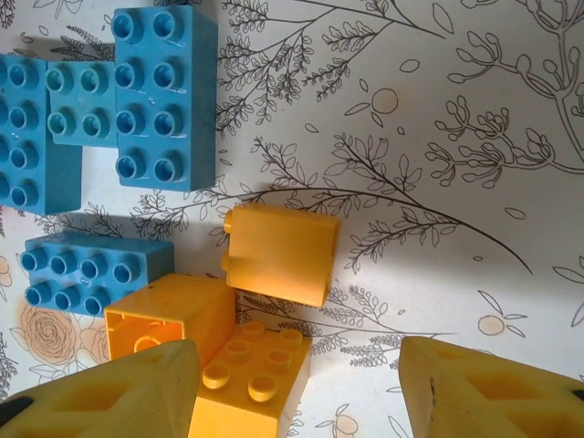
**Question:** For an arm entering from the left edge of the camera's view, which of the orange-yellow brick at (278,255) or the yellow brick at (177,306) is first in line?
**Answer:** The yellow brick

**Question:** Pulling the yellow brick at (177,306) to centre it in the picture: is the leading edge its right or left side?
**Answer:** Right

